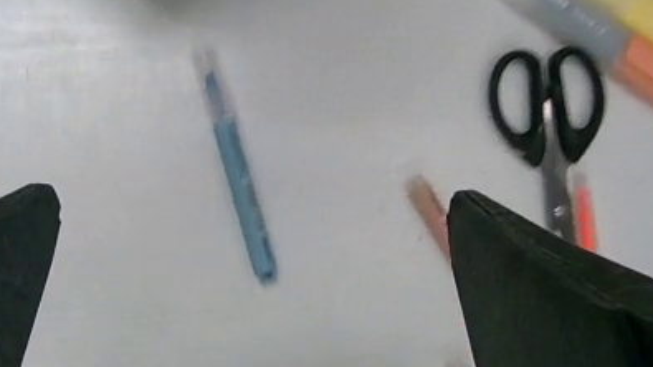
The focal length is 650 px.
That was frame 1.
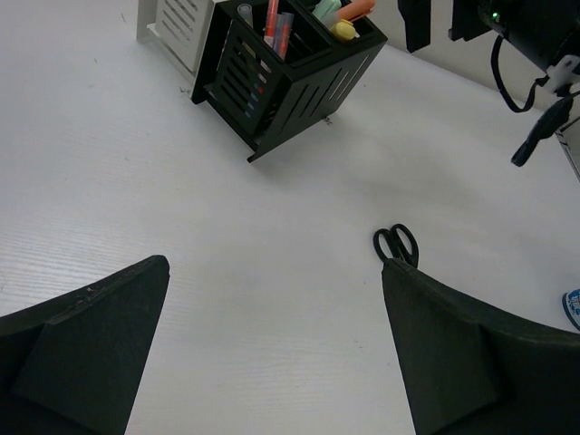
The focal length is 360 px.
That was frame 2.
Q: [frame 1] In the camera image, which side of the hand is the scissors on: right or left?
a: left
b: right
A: b
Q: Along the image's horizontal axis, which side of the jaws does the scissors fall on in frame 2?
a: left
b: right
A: b
